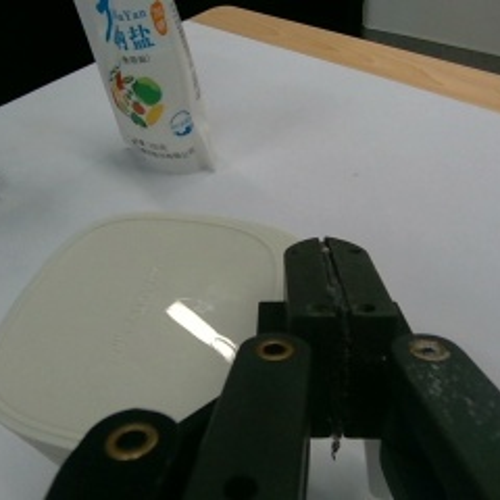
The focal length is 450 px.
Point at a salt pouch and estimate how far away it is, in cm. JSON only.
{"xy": [134, 32], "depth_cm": 28.6}
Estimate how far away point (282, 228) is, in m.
0.300
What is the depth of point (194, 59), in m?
0.485
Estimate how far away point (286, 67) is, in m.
0.452
